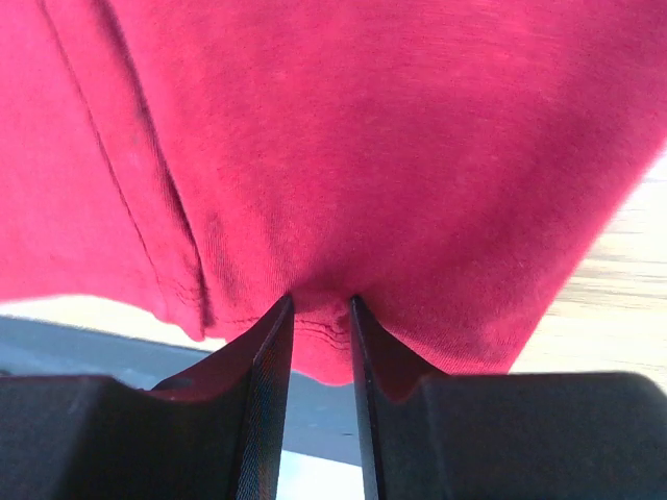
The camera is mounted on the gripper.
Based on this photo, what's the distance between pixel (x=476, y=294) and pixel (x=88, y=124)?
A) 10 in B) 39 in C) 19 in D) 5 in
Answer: D
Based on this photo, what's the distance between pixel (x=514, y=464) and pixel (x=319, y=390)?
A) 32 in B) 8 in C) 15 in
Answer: B
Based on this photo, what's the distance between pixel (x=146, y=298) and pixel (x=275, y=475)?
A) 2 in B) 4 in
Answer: B
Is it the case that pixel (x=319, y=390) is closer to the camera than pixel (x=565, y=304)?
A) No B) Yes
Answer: A
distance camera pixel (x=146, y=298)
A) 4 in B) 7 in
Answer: B
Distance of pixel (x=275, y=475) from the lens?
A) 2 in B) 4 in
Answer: B
